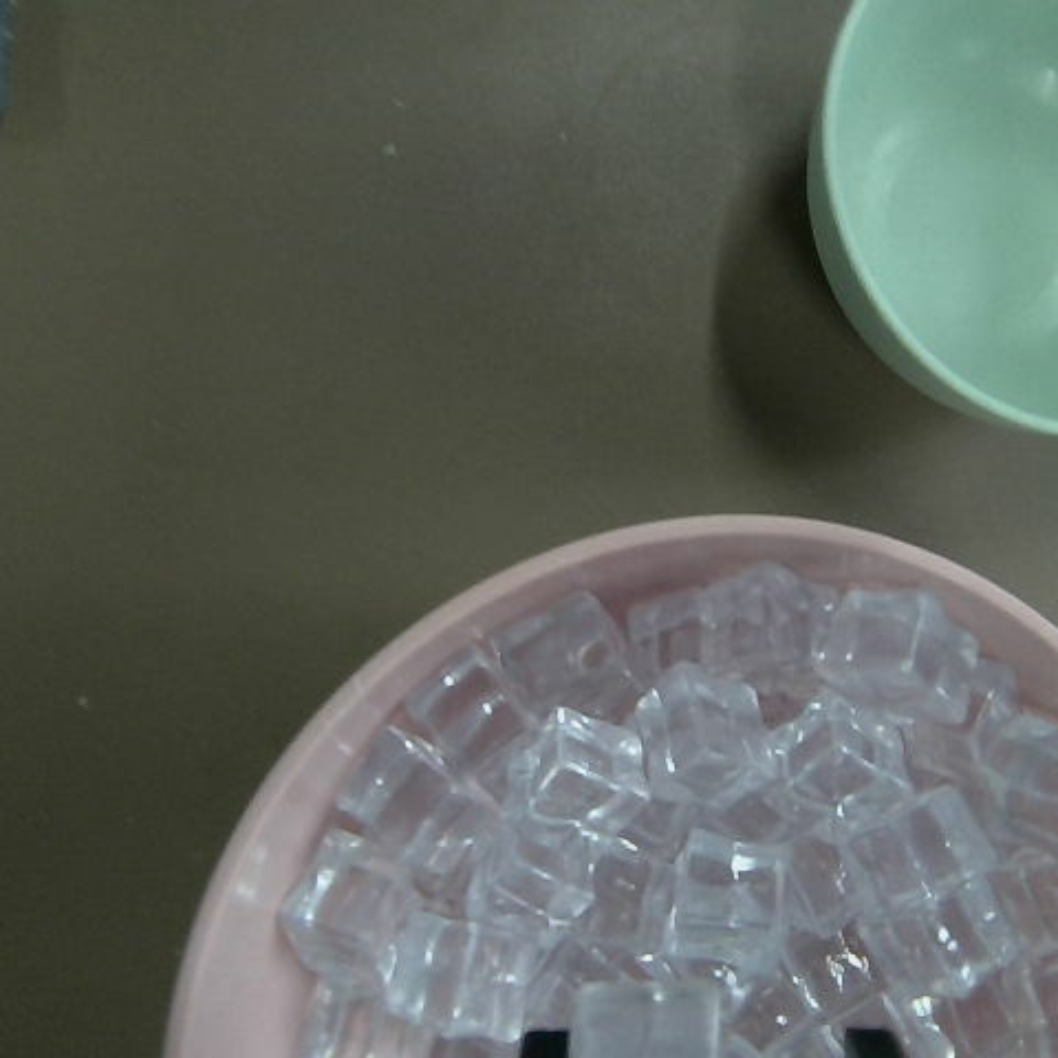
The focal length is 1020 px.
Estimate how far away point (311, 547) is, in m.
0.267
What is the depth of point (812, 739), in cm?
21.8
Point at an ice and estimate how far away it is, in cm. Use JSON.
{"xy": [697, 721], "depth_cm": 22.1}
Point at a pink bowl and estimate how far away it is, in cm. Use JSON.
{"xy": [243, 986], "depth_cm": 19.8}
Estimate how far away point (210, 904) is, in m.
0.181
